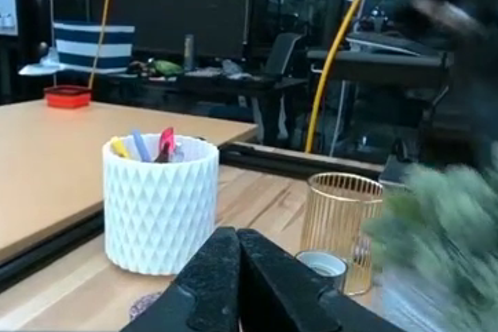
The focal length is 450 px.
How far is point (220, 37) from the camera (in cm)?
228.5
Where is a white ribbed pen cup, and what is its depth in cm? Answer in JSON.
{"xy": [161, 194], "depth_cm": 42.1}
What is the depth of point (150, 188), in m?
0.419
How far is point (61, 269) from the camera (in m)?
0.460
